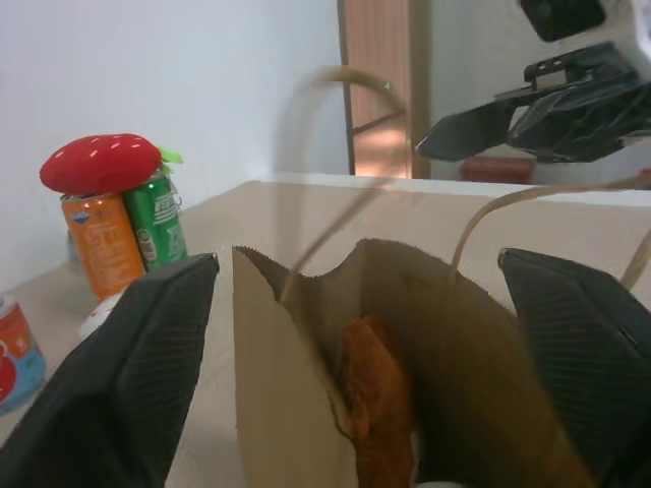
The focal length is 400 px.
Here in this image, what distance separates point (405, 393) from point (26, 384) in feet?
1.116

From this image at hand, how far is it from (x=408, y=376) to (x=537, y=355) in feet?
0.420

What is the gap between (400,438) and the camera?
198 mm

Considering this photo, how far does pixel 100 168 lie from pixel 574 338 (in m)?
0.449

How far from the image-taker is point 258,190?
0.905m

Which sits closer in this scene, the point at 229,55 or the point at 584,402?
the point at 584,402

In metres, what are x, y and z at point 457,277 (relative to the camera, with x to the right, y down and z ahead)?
(0.058, 0.015, 0.179)

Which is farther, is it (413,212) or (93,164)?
(413,212)

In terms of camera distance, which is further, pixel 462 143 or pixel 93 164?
pixel 93 164

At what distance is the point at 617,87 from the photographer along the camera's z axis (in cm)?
17.6

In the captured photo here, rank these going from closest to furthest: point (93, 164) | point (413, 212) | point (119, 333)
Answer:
point (119, 333) → point (93, 164) → point (413, 212)

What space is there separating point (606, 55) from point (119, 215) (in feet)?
1.457

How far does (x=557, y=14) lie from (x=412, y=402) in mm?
205

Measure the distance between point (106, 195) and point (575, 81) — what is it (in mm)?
429

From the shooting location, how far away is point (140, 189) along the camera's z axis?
0.462 metres

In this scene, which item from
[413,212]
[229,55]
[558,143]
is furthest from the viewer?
[229,55]

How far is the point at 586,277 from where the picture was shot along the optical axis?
7.5 centimetres

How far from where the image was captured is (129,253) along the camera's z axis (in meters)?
0.451

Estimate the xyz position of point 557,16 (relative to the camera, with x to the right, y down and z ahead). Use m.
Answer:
(0.114, -0.111, 0.197)

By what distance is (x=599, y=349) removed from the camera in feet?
0.215

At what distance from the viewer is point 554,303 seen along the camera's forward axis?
0.079 m

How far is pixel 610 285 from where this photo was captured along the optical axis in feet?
0.237

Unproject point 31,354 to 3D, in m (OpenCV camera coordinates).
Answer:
(-0.263, 0.100, 0.355)
